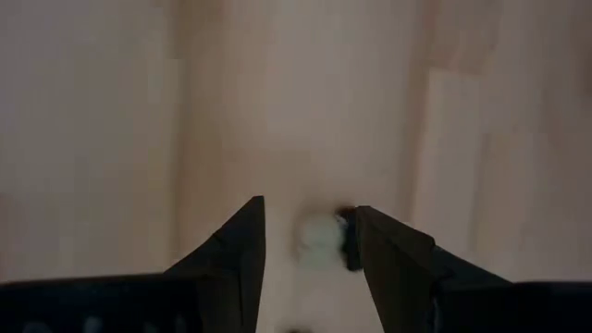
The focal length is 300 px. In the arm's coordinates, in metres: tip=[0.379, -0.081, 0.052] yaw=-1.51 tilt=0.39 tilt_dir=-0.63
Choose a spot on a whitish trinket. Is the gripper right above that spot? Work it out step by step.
Whitish trinket: at (317, 242)
Where the gripper would land: (291, 199)
Gap right in the picture ≈ 0.016 m
Gap up in the picture ≈ -0.025 m
Picture right, in the arm's axes = (cos(yaw), sin(yaw)) = (cos(-1.51), sin(-1.51)) = (0.061, -0.998)
Picture up, in the arm's axes = (-sin(yaw), cos(yaw)) = (0.998, 0.061)
Move = gap right × picture right + gap up × picture up = 0.016 × (0.061, -0.998) + (-0.025) × (0.998, 0.061) = (-0.024, -0.017) m
New position = tip + move = (0.379, -0.081) + (-0.024, -0.017) = (0.355, -0.098) m
Length of the move = √((-0.024)² + (-0.017)²) = 0.029 m
Lined up (within 0.02 m)? 0.029 ≥ 0.02, so no
